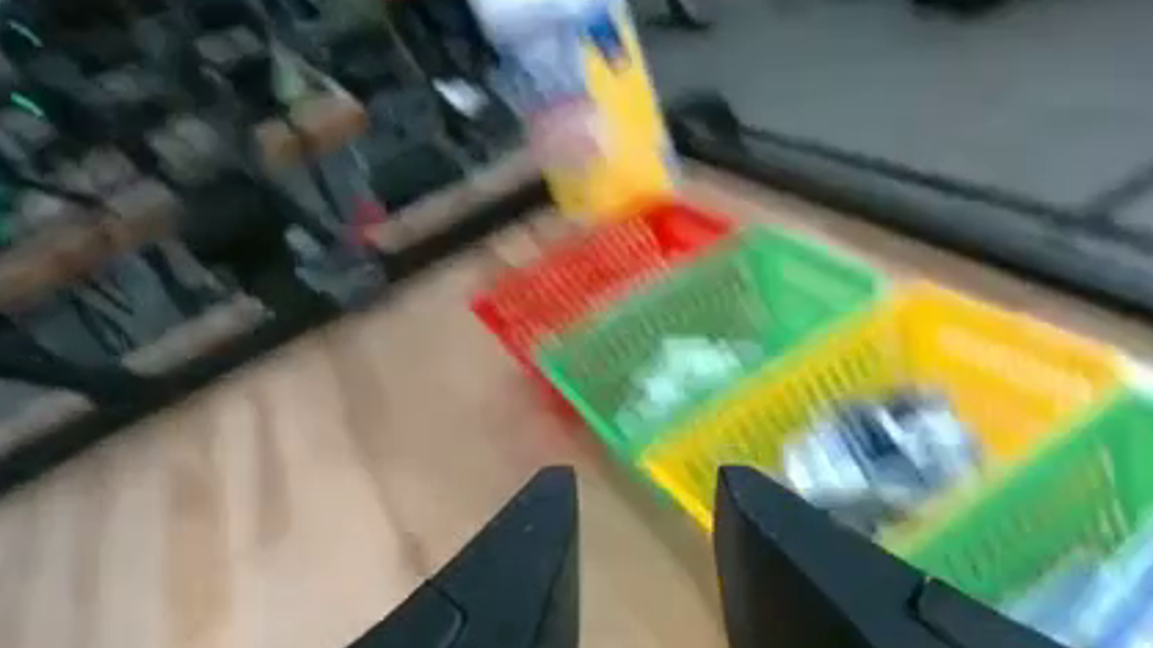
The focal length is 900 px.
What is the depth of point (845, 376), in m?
0.40
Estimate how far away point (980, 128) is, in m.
2.59
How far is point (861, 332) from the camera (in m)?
0.39
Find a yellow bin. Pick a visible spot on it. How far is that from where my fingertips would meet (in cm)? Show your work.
Where the fingertips would meet: at (665, 514), depth ≈ 10.9 cm
Yellow bin: at (1021, 376), depth ≈ 35.9 cm
Forward = object depth - fingertip depth = 35.9 - 10.9 = 25.0 cm
Right of the fingertips ≈ 16.8 cm
Down from the fingertips ≈ -1.3 cm
Straight-line distance = √(forward² + right² + down²) = √(25.0² + 16.8² + (-1.3)²) = 30.1 cm
